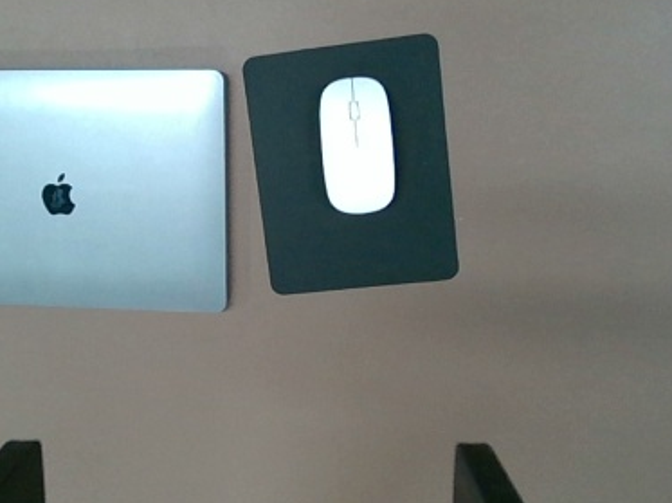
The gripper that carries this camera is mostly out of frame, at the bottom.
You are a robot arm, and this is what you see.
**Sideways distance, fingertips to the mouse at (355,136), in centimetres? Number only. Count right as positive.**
6.2

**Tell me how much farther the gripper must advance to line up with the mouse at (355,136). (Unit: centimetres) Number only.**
42.2

